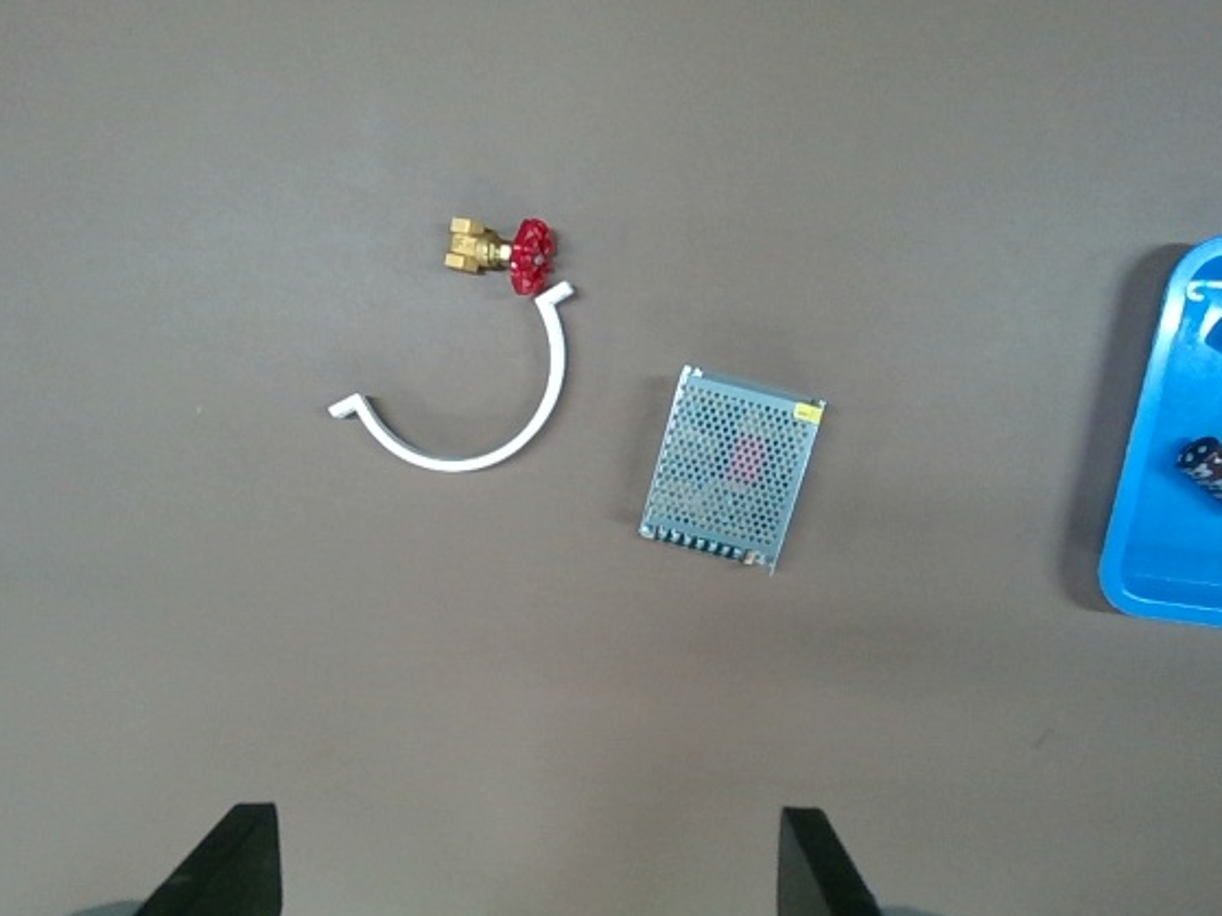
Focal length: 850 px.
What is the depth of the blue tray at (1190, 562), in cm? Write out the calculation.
True size ≈ 25.4 cm
Edge pixels: (1187, 254), (1187, 621)
Size in pixels = 621 - 254 = 367 px
Depth = focal length · true size / size in pixels = 850 · 25.4 / 367 = 58.8 cm
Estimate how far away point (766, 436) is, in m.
0.591
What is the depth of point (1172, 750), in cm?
65.3
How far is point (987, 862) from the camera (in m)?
0.681
